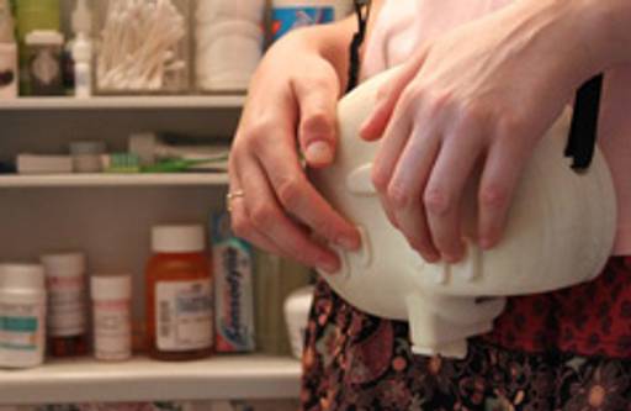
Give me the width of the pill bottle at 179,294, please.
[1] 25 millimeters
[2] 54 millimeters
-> [2] 54 millimeters
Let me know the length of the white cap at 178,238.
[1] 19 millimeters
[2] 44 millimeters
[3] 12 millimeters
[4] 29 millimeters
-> [2] 44 millimeters
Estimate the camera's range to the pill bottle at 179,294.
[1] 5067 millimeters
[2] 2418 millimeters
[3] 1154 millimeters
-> [3] 1154 millimeters
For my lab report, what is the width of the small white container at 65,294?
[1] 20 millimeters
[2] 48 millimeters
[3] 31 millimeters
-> [3] 31 millimeters
